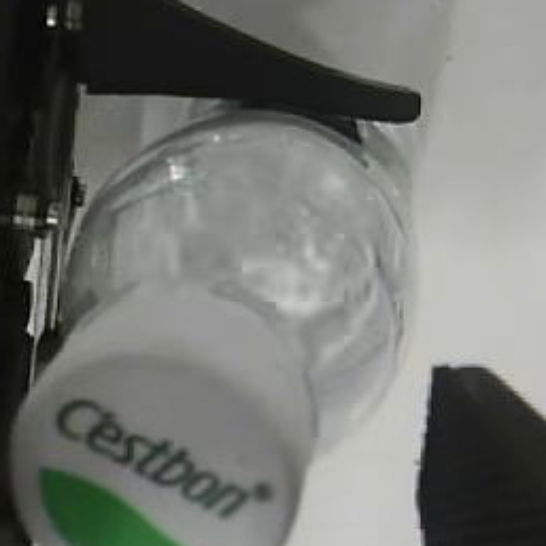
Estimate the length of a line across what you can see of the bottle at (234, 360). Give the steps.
Physical size ≈ 5.1 cm
Opposite edges: (62, 305), (371, 405)
Size in pixels = √((371 − 62)² + (405 − 305)²) = 325 px
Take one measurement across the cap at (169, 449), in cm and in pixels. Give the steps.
Physical size ≈ 3.0 cm
Opposite edges: (26, 402), (301, 493)
Size in pixels = √((301 − 26)² + (493 − 402)²) = 290 px
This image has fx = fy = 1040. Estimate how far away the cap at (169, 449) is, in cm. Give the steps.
Distance from the camera = focal length × physical size ÷ size in pixels = 1040 × 3.0 ÷ 290 = 10.8 cm
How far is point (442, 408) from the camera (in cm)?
11.0
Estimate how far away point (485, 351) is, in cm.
28.6
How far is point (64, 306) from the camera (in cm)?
16.9
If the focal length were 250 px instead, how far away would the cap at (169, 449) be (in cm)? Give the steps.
Distance from the camera = focal length × physical size ÷ size in pixels = 250 × 3.0 ÷ 290 = 2.6 cm
